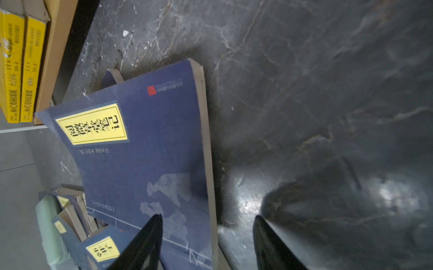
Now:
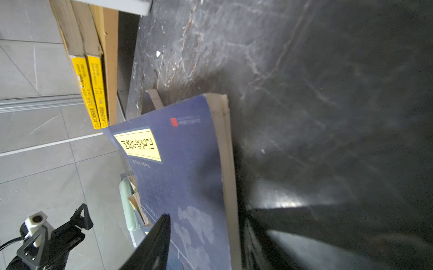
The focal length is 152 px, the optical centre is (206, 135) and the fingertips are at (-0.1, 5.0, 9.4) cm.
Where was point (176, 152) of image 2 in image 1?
[150, 123]
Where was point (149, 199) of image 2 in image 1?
[102, 194]
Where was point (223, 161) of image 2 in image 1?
[202, 120]
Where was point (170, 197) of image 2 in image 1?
[138, 176]
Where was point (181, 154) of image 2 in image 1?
[156, 124]
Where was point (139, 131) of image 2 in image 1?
[99, 109]
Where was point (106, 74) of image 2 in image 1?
[48, 50]
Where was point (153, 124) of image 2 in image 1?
[121, 98]
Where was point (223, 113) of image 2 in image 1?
[201, 81]
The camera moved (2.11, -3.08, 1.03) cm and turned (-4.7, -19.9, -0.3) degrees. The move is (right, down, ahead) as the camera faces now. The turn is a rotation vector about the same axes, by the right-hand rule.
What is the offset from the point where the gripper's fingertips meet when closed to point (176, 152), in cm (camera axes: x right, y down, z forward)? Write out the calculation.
Same point in image 1: (150, 123)
Lens distortion: small
Without the rotation = (150, 123) rotated by (4.7, 19.9, 0.3) degrees = (205, 111)
Shift in y = 111 - 152 = -41 px
Pixels from centre = 111 - 135 = -24 px
Depth = (focal length × move down - pixels from centre × move ahead) / shift = (152 × (-3.08) - (-24) × 1.03) / (-41) = (-468.16 - (-24.72)) / (-41) = -443.44 / (-41) = 10.8 cm
Right of the camera = (x - centre x) × depth / focal length = (176 - 206) × 10.8 / 152 = -2.1 cm
Down from the camera = (y - centre y) × depth / focal length = (152 - 135) × 10.8 / 152 = 1.2 cm
Offset = (right, down, depth) - fingertips = (-2.1, 1.2, 10.8) - (-0.1, 5.0, 9.4) = (-2.0, -3.8, 1.4) cm
Between the fingers? no
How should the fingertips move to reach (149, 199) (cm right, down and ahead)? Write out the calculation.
Same point in image 1: (102, 194)
Lens distortion: small
Without the rotation = (102, 194) rotated by (4.7, 19.9, 0.3) degrees = (168, 172)
Shift in y = 172 - 199 = -27 px
Pixels from centre = 172 - 135 = 37 px
Depth = (focal length × move down - pixels from centre × move ahead) / shift = (152 × (-3.08) - 37 × 1.03) / (-27) = (-468.16 - 38.11) / (-27) = -506.27 / (-27) = 18.8 cm
Right of the camera ≈ -7.0 cm
Down from the camera ≈ 7.5 cm
Offset = (right, down, depth) - fingertips = (-7.0, 7.5, 18.8) - (-0.1, 5.0, 9.4) = (-6.9, 2.5, 9.4) cm
Between the fingers? no
